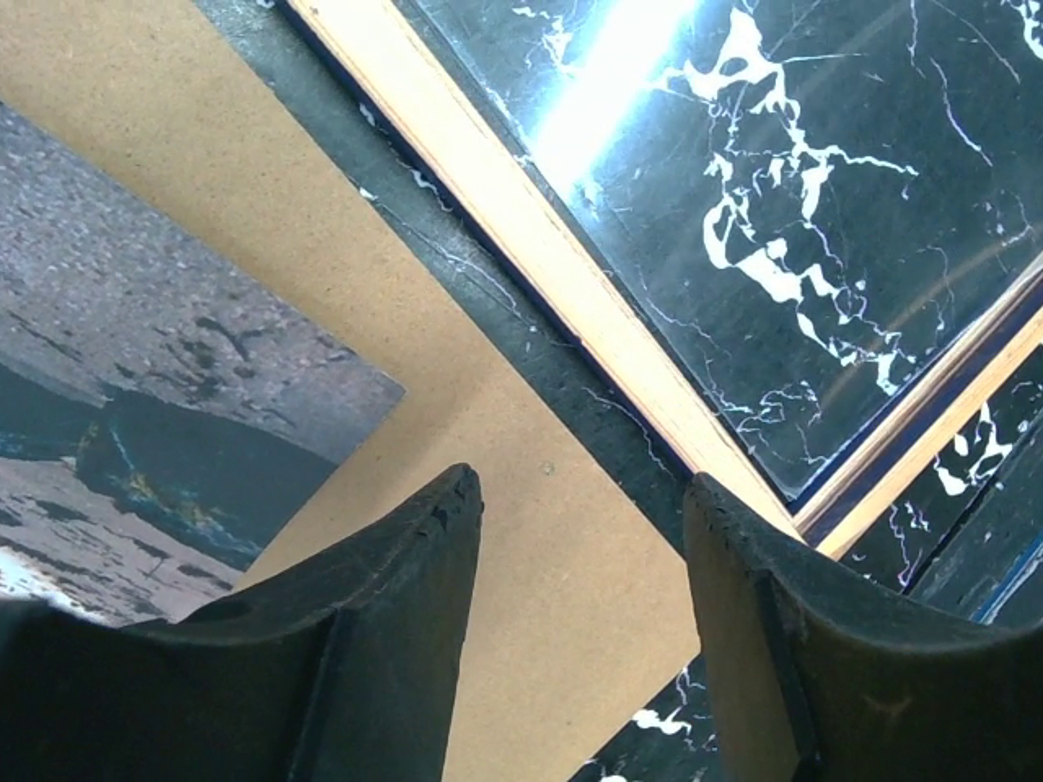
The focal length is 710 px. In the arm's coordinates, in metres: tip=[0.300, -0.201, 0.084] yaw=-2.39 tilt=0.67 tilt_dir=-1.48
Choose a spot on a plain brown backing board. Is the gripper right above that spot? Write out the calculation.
Plain brown backing board: at (121, 72)
Going straight down, the gripper lands at: (485, 389)
Offset right in the image ≈ -0.074 m
Offset up in the image ≈ 0.082 m
Image right, in the arm's axes = (cos(yaw), sin(yaw)) = (cos(-2.39), sin(-2.39)) = (-0.731, -0.683)
Image up, in the arm's axes = (-sin(yaw), cos(yaw)) = (0.683, -0.731)
Move = offset right × image right + offset up × image up = -0.074 × (-0.731, -0.683) + 0.082 × (0.683, -0.731) = (0.110, -0.009) m
Target = tip + move = (0.300, -0.201) + (0.110, -0.009) = (0.410, -0.210) m
Distance to move = √(0.110² + (-0.009)²) = 0.110 m
Lined up (within 0.02 m)? 0.110 ≥ 0.02, so no
